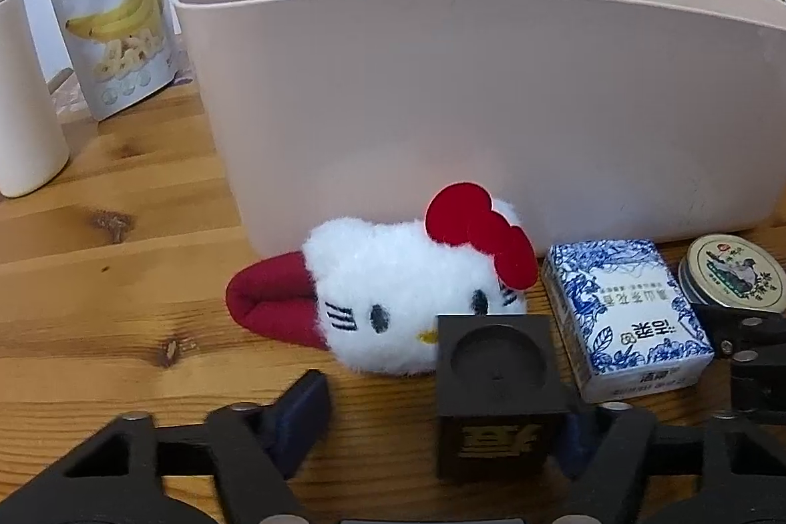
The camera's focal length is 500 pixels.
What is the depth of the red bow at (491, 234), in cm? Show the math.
Physical size ≈ 3.7 cm
Edges: (433, 198), (536, 262)
Size in pixels = √((536 − 433)² + (262 − 198)²) = 121 px
Distance from the camera = focal length × physical size ÷ size in pixels = 500 × 3.7 ÷ 121 = 15.3 cm
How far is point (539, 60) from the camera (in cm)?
13.2
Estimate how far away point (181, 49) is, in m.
0.45
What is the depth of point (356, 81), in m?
0.13
